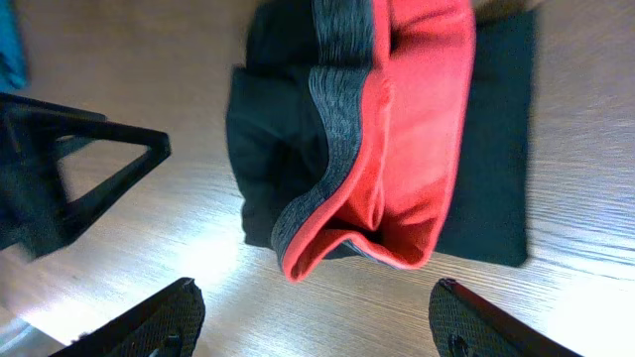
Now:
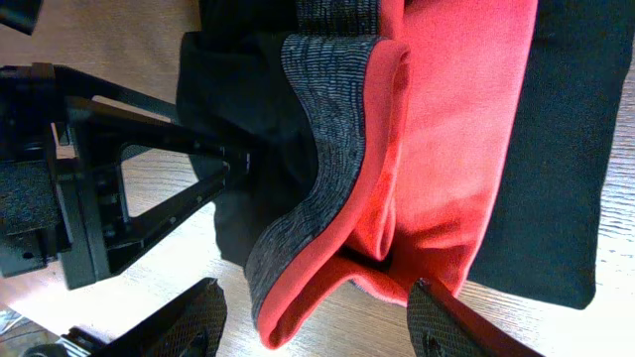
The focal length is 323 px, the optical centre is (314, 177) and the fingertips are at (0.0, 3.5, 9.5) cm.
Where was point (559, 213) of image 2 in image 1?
[498, 197]
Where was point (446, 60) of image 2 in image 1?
[416, 86]
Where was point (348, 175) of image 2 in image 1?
[350, 157]
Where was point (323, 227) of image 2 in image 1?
[332, 192]
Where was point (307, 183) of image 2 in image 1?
[320, 173]
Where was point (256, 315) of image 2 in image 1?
[281, 257]
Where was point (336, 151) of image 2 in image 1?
[342, 144]
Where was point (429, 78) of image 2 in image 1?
[404, 97]
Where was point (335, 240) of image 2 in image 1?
[341, 198]
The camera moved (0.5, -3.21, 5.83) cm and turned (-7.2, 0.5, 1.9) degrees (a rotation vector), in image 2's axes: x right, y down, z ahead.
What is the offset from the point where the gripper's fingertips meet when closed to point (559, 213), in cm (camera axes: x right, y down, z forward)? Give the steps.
Match in image 1: (498, 197)
Lens distortion: small
With the camera's turn undone = (498, 197) rotated by (7.2, -0.5, -1.9) degrees = (494, 150)
Shift in x = 494 - 559 = -65 px
Pixels from centre = 494 - 314 = 180 px
Depth = (focal length · move right - pixels from centre · move ahead) / shift = (323 · 0.5 - 180 · 5.83) / (-65) = (161.5 - 1049.4) / (-65) = -887.9 / (-65) = 13.7 cm
Right of the camera = (x - centre x) · depth / focal length = (559 - 314) · 13.7 / 323 = 10.4 cm
Down from the camera = (y - centre y) · depth / focal length = (213 - 177) · 13.7 / 323 = 1.5 cm
Offset = (right, down, depth) - fingertips = (10.4, 1.5, 13.7) - (0.0, 3.5, 9.5) = (10.4, -2.0, 4.2) cm
Would closing now pinch that exact spot? no
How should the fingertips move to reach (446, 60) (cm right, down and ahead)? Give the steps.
Match in image 1: (416, 86)
Lens distortion: small
With the camera's turn undone = (416, 86) rotated by (7.2, -0.5, -1.9) degrees = (414, 37)
Shift in x = 414 - 446 = -32 px
Pixels from centre = 414 - 314 = 100 px
Depth = (focal length · move right - pixels from centre · move ahead) / shift = (323 · 0.5 - 100 · 5.83) / (-32) = (161.5 - 583) / (-32) = -421.5 / (-32) = 13.2 cm
Right of the camera = (x - centre x) · depth / focal length = (446 - 314) · 13.2 / 323 = 5.4 cm
Down from the camera = (y - centre y) · depth / focal length = (60 - 177) · 13.2 / 323 = -4.8 cm
Offset = (right, down, depth) - fingertips = (5.4, -4.8, 13.2) - (0.0, 3.5, 9.5) = (5.4, -8.3, 3.7) cm
Would closing now pinch that exact spot? no
